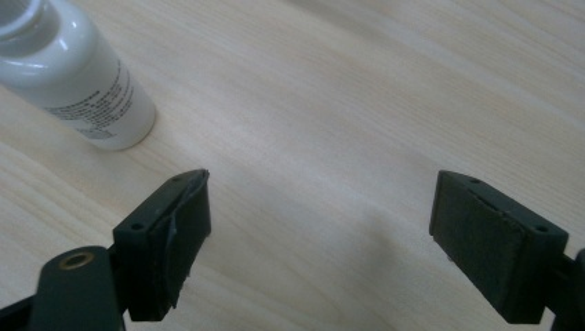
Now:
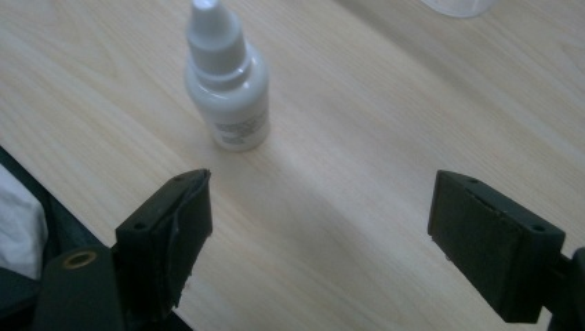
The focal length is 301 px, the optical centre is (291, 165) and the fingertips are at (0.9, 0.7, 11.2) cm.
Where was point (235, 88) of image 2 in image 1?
[45, 47]
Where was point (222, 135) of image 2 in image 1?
[76, 128]
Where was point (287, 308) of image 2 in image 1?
out of view
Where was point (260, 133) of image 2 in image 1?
[134, 121]
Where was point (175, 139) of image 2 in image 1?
[42, 149]
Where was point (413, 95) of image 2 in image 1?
[322, 55]
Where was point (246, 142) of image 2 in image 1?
[117, 135]
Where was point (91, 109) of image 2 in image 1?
out of view
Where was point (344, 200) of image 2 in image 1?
[254, 185]
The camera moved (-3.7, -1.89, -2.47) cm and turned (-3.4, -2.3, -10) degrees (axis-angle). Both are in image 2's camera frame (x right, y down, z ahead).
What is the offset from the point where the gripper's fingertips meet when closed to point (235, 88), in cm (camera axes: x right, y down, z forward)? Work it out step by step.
In image 1: (45, 47)
Lens distortion: small
With the camera's turn undone = (45, 47) rotated by (3.4, 2.3, 10) degrees = (83, -10)
Parallax in x = 83 - 235 = -152 px
Pixels from centre = 83 - 291 = -208 px
Depth = (focal length * move right - pixels from centre * move ahead) / parallax = (301 * (-3.7) - (-208) * (-2.47)) / (-152) = (-1113.7 - 513.76) / (-152) = -1627.46 / (-152) = 10.7 cm
Right of the camera = (x - centre x) * depth / focal length = (235 - 291) * 10.7 / 301 = -2.0 cm
Down from the camera = (y - centre y) * depth / focal length = (88 - 165) * 10.7 / 301 = -2.7 cm
From the fingertips = (right, down, depth) - fingertips = (-2.0, -2.7, 10.7) - (0.9, 0.7, 11.2) = (-2.9, -3.4, -0.5) cm
Between the fingers? no
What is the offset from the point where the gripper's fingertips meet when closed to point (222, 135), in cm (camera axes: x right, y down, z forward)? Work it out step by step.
In image 1: (76, 128)
Lens distortion: small
With the camera's turn undone = (76, 128) rotated by (3.4, 2.3, 10) degrees = (102, 76)
Parallax in x = 102 - 222 = -120 px
Pixels from centre = 102 - 291 = -189 px
Depth = (focal length * move right - pixels from centre * move ahead) / parallax = (301 * (-3.7) - (-189) * (-2.47)) / (-120) = (-1113.7 - 466.83) / (-120) = -1580.53 / (-120) = 13.2 cm
Right of the camera = (x - centre x) * depth / focal length = (222 - 291) * 13.2 / 301 = -3.0 cm
Down from the camera = (y - centre y) * depth / focal length = (135 - 165) * 13.2 / 301 = -1.3 cm
From the fingertips = (right, down, depth) - fingertips = (-3.0, -1.3, 13.2) - (0.9, 0.7, 11.2) = (-3.9, -2.0, 2.0) cm
Between the fingers? no
